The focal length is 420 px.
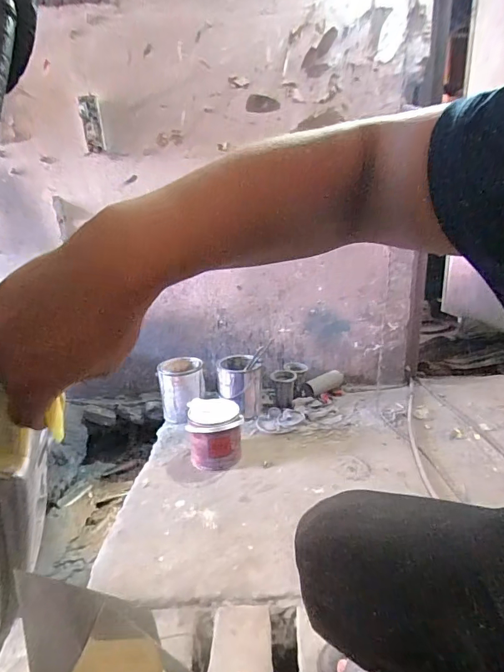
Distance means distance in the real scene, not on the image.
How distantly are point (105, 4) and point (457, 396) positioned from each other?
1.906 meters

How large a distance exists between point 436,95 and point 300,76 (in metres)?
0.569

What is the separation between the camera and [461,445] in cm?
134.5

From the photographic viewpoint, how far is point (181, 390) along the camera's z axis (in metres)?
1.480

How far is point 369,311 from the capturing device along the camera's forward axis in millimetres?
1652

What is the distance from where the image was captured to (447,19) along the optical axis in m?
1.472

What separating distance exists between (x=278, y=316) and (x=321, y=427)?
18.24 inches

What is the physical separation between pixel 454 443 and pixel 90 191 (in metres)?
1.573

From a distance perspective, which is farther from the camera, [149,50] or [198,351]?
[198,351]

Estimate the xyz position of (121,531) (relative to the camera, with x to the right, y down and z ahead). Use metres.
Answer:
(-0.323, 0.484, 1.032)

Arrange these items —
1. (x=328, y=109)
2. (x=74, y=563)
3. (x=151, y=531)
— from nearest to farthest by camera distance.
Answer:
1. (x=151, y=531)
2. (x=74, y=563)
3. (x=328, y=109)

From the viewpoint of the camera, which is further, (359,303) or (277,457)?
(359,303)

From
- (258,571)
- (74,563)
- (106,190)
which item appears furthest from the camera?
(106,190)

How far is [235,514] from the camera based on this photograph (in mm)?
1061

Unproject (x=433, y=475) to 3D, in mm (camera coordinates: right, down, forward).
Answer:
(526, 402, 1203)

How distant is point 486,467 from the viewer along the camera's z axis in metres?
1.236

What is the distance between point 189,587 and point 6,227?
1.378 metres

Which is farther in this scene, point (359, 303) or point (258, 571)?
point (359, 303)

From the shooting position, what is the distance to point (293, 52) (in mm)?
1350

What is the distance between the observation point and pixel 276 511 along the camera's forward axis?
105.9 cm

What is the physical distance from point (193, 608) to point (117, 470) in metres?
0.965

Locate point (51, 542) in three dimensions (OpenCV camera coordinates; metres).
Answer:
(-0.625, 0.646, 1.299)

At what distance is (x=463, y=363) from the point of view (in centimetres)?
204.9
